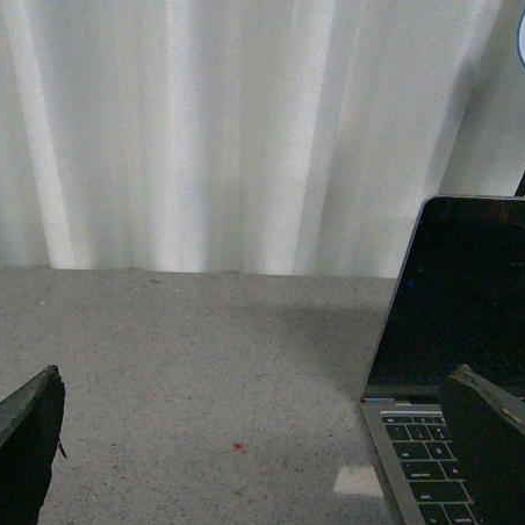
Q1. Tell me the distance from the camera to the laptop near (472, 302). Roughly is fine.
A1. The camera sees the laptop near (472, 302) at a depth of 364 mm.

Q2. In this wrist-cam shot, is the laptop near (472, 302) right of the fingers?
A2. yes

